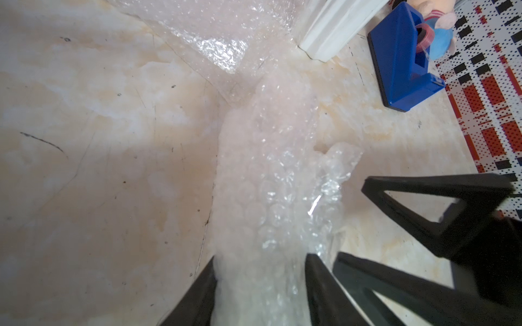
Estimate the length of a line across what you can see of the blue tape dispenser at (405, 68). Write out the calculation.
Physical span ≈ 15.3 cm
Opposite edges: (388, 15), (417, 104)
Span in the image = √((417 - 388)² + (104 - 15)²) = 94 px
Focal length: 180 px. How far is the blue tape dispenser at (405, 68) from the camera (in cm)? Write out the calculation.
Depth = focal length × physical span / span in the image = 180 × 15.3 / 94 = 29.3 cm
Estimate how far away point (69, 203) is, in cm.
11.7
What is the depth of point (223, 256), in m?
0.075
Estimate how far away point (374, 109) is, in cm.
29.8
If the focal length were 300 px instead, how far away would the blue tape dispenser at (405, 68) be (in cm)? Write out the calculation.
Depth = focal length × physical span / span in the image = 300 × 15.3 / 94 = 48.8 cm
